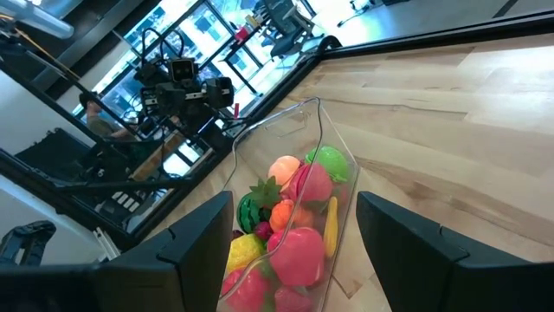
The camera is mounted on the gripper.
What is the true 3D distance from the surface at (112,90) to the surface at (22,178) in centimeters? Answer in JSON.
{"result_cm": 323.2}
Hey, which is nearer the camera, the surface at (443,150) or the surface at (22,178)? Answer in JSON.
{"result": "surface at (443,150)"}
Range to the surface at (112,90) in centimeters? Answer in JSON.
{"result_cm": 339.4}
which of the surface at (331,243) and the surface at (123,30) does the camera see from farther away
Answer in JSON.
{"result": "surface at (123,30)"}
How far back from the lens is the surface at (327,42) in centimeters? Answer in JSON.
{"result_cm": 74.3}
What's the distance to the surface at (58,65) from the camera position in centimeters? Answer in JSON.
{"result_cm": 325.2}
